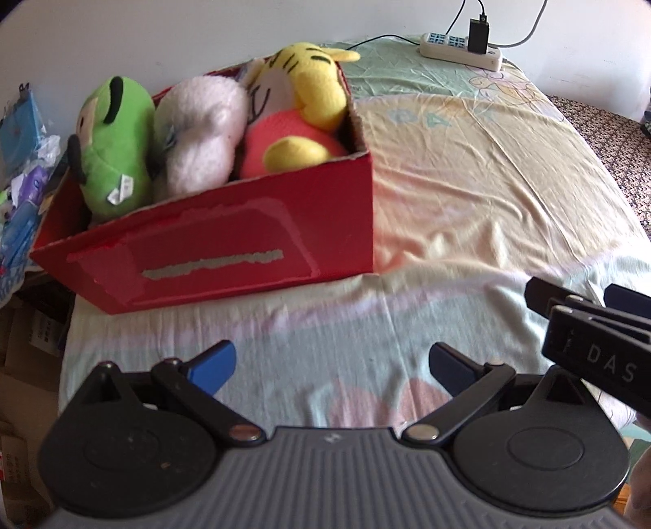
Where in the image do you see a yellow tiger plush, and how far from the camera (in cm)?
[313, 90], 17.4 cm

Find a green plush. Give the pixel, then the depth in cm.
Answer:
(116, 147), 15.9 cm

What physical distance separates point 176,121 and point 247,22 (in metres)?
0.536

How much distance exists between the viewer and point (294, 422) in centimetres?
20.7

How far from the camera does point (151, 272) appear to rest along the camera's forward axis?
20.8cm

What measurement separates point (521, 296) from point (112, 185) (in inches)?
13.08

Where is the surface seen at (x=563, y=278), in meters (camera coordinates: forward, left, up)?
(0.231, -0.219, -0.007)

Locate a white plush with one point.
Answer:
[199, 130]

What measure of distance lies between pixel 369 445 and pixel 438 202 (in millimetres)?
276

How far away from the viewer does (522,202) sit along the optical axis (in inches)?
11.11

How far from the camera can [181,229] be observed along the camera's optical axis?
172 millimetres

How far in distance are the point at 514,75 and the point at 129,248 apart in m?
0.674

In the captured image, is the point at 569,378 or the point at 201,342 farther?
the point at 201,342

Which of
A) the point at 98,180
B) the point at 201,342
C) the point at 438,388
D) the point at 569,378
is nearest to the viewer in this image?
the point at 569,378

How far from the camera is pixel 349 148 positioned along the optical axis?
18.8 centimetres

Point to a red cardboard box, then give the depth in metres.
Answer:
(228,252), 0.202 metres

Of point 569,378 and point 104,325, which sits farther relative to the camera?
point 104,325

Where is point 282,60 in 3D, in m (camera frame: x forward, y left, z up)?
(0.190, 0.041, 0.162)

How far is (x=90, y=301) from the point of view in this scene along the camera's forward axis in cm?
23.7

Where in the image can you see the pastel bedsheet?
(468, 171)

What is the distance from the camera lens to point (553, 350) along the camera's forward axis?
8.7cm

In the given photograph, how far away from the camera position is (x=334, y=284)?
0.257 m
